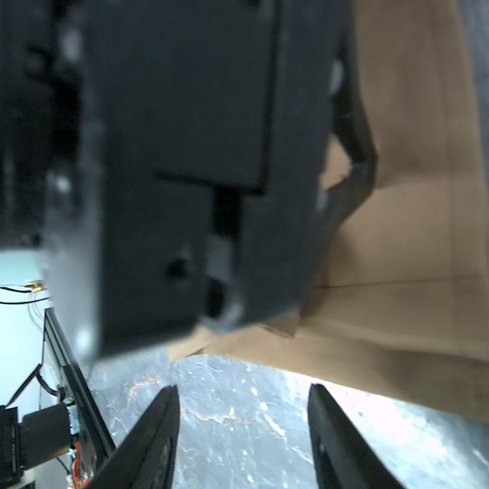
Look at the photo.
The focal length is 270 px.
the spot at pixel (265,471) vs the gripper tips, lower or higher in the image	Lower
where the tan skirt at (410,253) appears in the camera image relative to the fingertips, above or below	Above
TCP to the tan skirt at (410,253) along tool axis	0.032 meters
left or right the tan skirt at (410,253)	Right
